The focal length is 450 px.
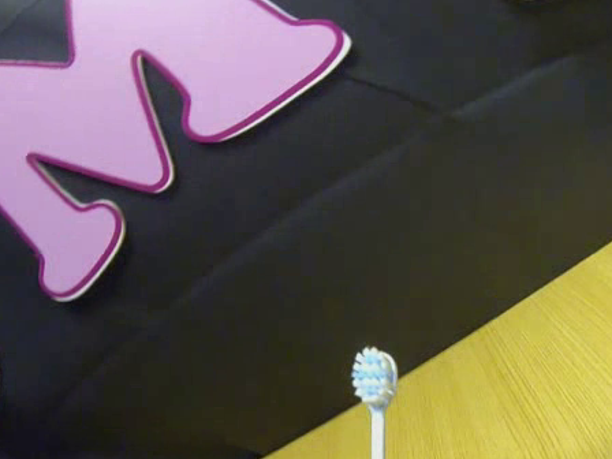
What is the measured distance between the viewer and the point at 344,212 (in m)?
0.370

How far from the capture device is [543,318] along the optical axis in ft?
1.175

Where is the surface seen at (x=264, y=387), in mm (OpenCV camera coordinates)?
(-48, 190, 445)

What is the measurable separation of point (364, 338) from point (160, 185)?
254 mm

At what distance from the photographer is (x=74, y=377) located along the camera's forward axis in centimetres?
42.6

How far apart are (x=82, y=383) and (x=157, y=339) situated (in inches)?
5.03

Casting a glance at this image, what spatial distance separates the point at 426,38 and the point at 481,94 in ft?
0.227

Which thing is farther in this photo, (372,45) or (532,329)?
(532,329)

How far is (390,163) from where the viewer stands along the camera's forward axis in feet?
1.160

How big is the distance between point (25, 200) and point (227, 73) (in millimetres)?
219

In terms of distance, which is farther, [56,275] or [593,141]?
[56,275]

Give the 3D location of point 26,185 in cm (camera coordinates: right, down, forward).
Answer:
(-25.6, -6.6, 34.7)

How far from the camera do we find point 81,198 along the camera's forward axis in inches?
13.97

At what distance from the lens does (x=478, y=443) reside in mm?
276

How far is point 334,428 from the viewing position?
45.0cm

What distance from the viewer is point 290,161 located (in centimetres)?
35.3
